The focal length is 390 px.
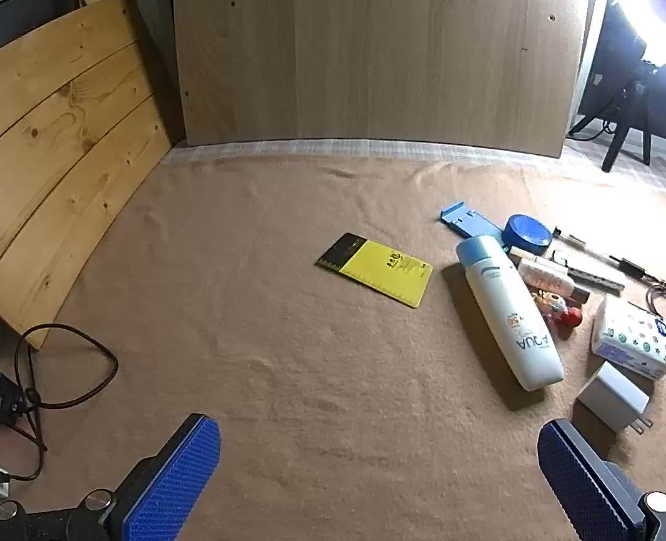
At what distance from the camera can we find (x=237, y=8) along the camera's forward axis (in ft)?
1.365

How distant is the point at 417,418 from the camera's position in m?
0.243

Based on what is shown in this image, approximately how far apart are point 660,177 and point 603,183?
0.592 ft

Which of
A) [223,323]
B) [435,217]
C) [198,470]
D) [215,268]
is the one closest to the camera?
[198,470]

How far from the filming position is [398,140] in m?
0.509

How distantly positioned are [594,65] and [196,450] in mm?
720

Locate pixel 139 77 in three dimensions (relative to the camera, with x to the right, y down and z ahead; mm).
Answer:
(-294, -289, 467)

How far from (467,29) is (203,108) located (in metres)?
0.376

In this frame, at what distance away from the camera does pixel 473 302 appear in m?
0.307

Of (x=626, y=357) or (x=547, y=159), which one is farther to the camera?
(x=547, y=159)

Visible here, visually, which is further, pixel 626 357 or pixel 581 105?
pixel 581 105

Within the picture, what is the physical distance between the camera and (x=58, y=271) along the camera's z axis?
339 millimetres

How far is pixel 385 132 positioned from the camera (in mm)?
503

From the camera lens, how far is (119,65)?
16.68 inches

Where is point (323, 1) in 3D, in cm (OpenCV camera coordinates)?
(-2.2, -34.3, 40.3)

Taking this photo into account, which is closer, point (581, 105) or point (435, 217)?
point (435, 217)

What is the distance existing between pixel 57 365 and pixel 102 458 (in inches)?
4.53

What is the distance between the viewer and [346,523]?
0.197m

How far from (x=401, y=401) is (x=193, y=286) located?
0.212 metres

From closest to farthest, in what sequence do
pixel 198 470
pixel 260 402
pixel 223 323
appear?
pixel 198 470
pixel 260 402
pixel 223 323

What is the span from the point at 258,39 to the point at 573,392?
53.2cm

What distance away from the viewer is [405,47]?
0.430 m

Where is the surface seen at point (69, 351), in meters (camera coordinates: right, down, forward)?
(-0.253, 0.069, 0.297)
